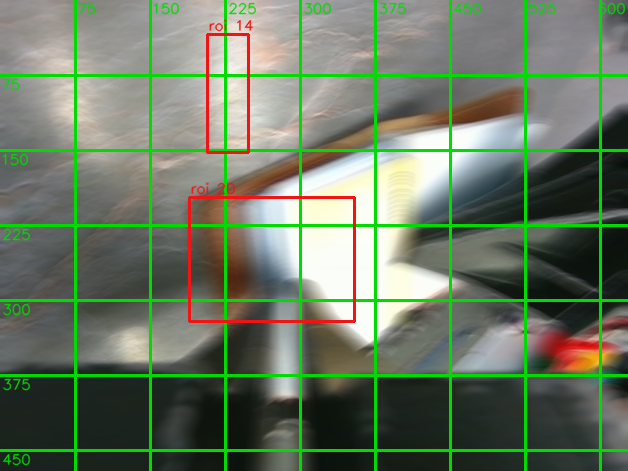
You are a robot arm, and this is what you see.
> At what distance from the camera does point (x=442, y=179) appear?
18.0 centimetres
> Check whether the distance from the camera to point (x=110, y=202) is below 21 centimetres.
yes
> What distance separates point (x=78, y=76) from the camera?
8.7 centimetres
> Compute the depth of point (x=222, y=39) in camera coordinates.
10.7 centimetres
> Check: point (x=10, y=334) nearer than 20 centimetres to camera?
yes
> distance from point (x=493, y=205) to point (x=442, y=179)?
2.3 centimetres
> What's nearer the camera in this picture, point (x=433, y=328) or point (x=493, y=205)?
point (x=493, y=205)
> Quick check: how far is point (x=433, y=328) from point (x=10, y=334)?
26.8 centimetres
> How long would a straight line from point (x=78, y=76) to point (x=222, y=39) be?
3.7 centimetres
